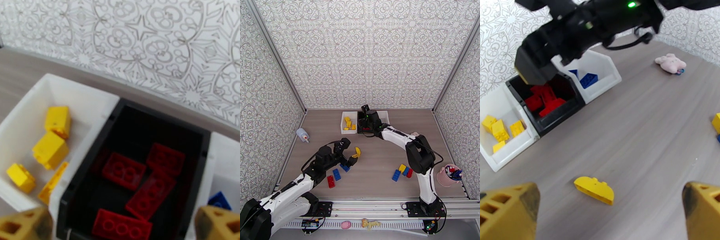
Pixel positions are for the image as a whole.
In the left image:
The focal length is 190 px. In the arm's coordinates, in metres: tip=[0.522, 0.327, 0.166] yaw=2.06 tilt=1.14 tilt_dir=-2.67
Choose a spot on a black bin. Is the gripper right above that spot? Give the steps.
Black bin: at (159, 115)
Going straight down, the gripper lands at: (124, 236)
Error right in the image ≈ 0.040 m
Error up in the image ≈ 0.129 m
Image right, in the arm's axes = (cos(yaw), sin(yaw)) = (cos(2.06), sin(2.06)) = (-0.470, 0.883)
Image up, in the arm's axes = (-sin(yaw), cos(yaw)) = (-0.883, -0.470)
Move = error right · image right + error up · image up = 0.040 · (-0.470, 0.883) + 0.129 · (-0.883, -0.470) = (-0.133, -0.025) m
Target = tip + move = (0.522, 0.327) + (-0.133, -0.025) = (0.389, 0.302) m
Length of the move = √((-0.133)² + (-0.025)²) = 0.135 m
Lined up (within 0.02 m)? 0.135 ≥ 0.02, so no
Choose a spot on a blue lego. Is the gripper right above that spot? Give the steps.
Blue lego: at (219, 199)
Going straight down, the gripper lands at: (124, 236)
Error right in the image ≈ 0.117 m
Error up in the image ≈ 0.034 m
Image right, in the arm's axes = (cos(yaw), sin(yaw)) = (cos(2.06), sin(2.06)) = (-0.470, 0.883)
Image up, in the arm's axes = (-sin(yaw), cos(yaw)) = (-0.883, -0.470)
Move = error right · image right + error up · image up = 0.117 · (-0.470, 0.883) + 0.034 · (-0.883, -0.470) = (-0.085, 0.087) m
Target = tip + move = (0.522, 0.327) + (-0.085, 0.087) = (0.437, 0.414) m
Length of the move = √((-0.085)² + 0.087²) = 0.122 m
Lined up (within 0.02 m)? 0.122 ≥ 0.02, so no
